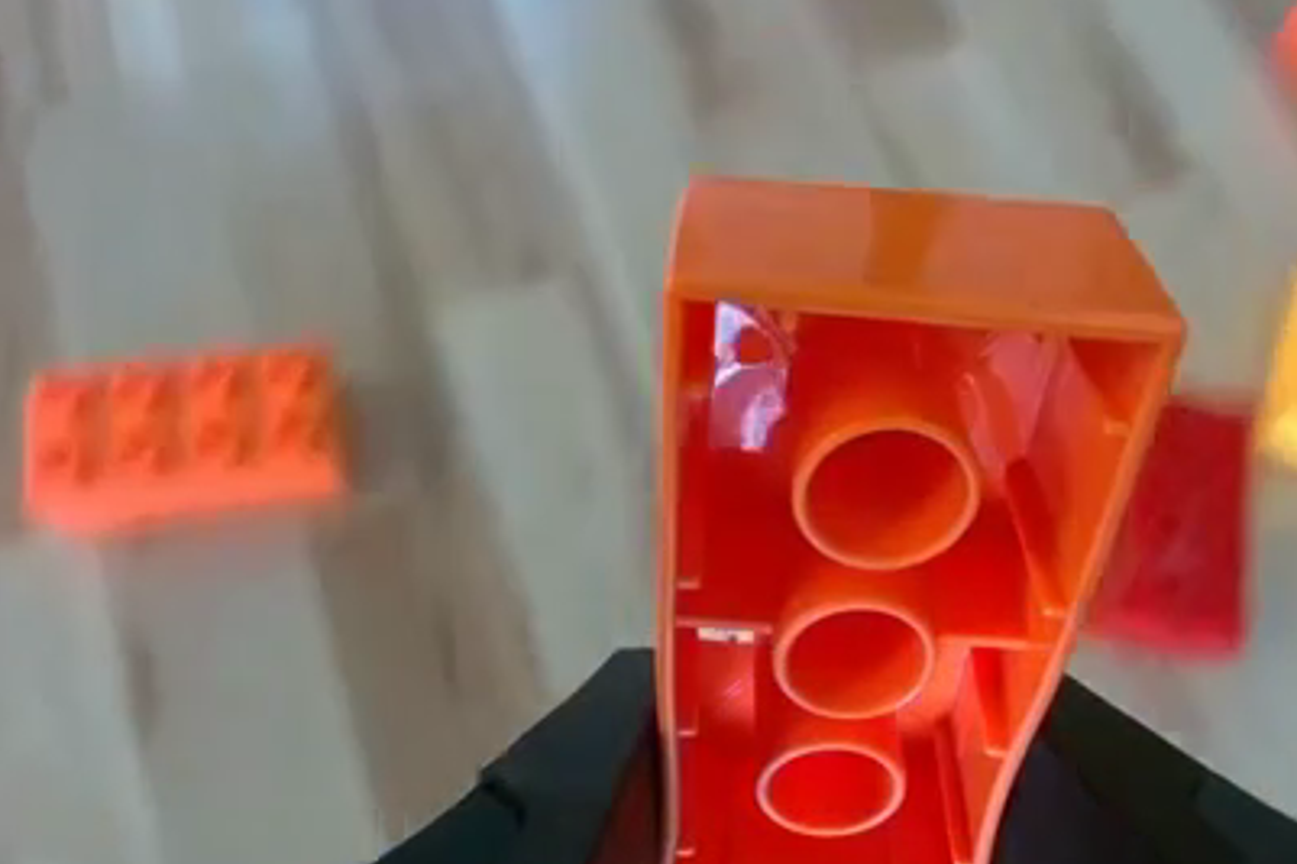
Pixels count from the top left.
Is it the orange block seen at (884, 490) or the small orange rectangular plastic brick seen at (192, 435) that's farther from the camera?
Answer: small orange rectangular plastic brick
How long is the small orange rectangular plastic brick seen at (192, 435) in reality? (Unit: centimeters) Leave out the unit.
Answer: 6.5
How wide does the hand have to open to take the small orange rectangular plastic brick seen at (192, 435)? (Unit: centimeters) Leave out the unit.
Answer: 3.5
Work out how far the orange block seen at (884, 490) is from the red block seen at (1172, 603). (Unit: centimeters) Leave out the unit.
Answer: 18.8
